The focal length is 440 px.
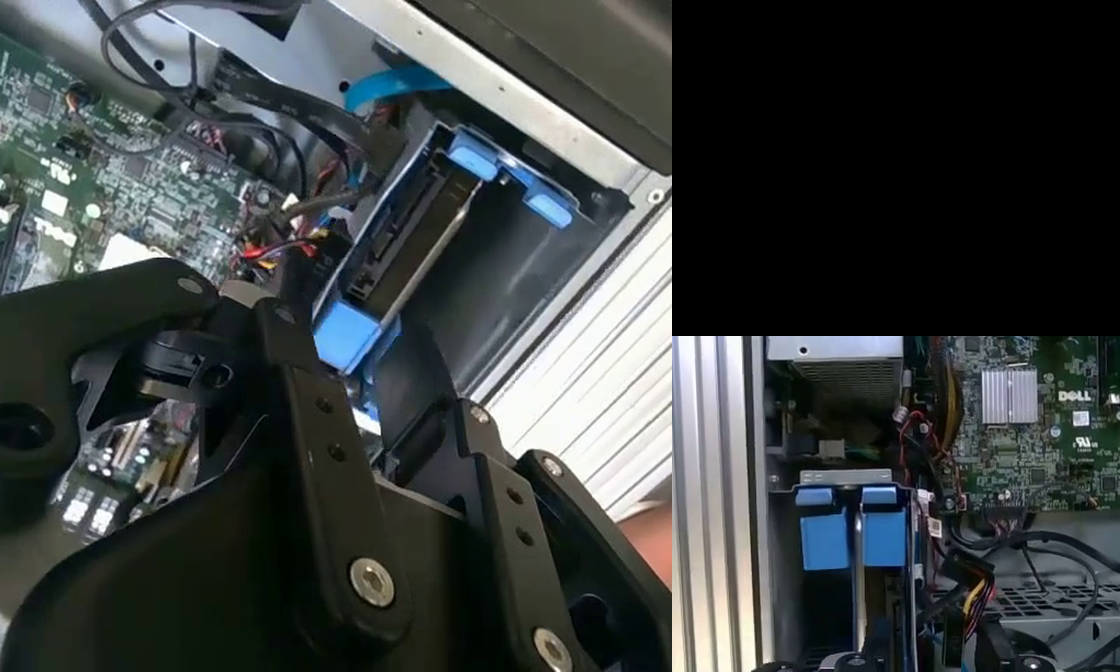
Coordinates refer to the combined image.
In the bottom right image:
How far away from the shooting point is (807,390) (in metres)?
0.240

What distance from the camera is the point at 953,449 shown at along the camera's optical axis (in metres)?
0.345

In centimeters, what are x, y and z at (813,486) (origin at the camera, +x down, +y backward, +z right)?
(-0.8, -21.1, -4.0)

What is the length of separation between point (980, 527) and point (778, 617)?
190mm

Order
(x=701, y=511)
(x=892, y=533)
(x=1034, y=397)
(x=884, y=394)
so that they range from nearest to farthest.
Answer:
1. (x=892, y=533)
2. (x=884, y=394)
3. (x=1034, y=397)
4. (x=701, y=511)

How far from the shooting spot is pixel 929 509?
30.9cm

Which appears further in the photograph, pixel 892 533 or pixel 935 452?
pixel 935 452

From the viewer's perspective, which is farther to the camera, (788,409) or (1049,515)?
(1049,515)

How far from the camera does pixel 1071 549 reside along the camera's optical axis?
0.361m

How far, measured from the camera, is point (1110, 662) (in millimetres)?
270

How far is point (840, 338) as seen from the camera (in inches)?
7.77

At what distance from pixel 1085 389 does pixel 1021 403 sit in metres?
0.055

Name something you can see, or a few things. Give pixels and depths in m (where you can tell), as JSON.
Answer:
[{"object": "green motherboard", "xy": [1065, 421], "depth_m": 0.347}, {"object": "disk", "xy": [877, 612]}]

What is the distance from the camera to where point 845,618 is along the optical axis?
0.313 metres

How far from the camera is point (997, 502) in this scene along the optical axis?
1.140 ft

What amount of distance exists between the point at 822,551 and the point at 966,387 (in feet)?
0.646

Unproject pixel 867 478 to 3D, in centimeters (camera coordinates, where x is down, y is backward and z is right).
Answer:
(-1.2, -21.0, -1.4)

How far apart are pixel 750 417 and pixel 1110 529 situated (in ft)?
0.998
